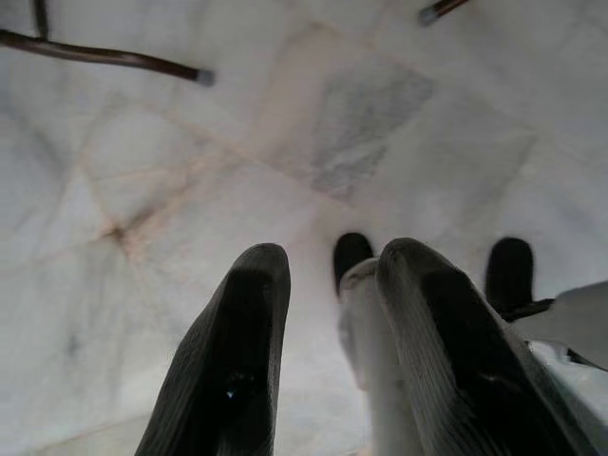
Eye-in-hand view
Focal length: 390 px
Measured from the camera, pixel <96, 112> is 685 mm away.
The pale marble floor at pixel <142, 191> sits 666 mm from the camera.
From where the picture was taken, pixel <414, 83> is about 636 mm away.
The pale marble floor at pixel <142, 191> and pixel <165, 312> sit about 211 mm from each other.
